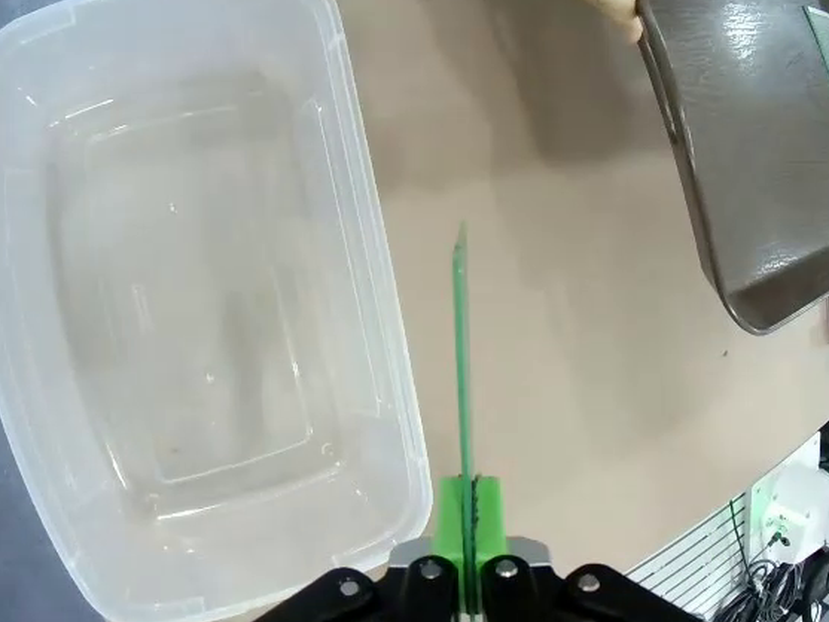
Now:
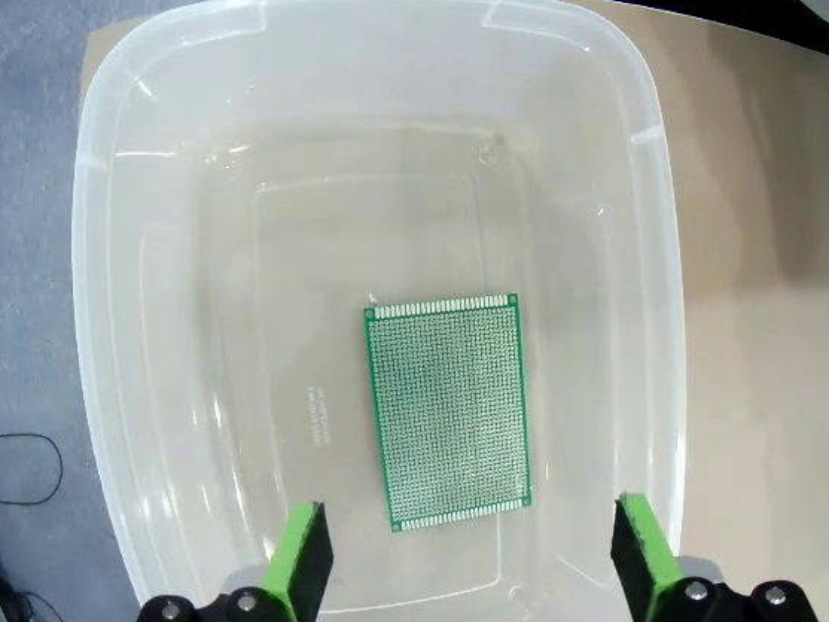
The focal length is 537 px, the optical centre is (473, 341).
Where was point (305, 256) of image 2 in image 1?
[123, 185]
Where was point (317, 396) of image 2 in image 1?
[139, 290]
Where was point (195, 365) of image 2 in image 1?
[50, 279]
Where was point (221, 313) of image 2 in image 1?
[66, 237]
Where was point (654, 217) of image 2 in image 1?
[341, 97]
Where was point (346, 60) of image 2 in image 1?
[130, 34]
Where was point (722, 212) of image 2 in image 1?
[468, 108]
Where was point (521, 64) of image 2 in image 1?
[250, 13]
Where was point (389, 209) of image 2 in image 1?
[181, 140]
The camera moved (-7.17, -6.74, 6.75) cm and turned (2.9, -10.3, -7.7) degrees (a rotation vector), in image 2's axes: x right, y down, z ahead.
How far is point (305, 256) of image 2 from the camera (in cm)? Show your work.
Same point in image 1: (123, 185)
Lens distortion: too large to triangulate
Depth ≈ 24.9 cm
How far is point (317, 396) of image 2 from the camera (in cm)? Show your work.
Same point in image 1: (139, 290)
Lens distortion: too large to triangulate
Depth ≈ 25.8 cm
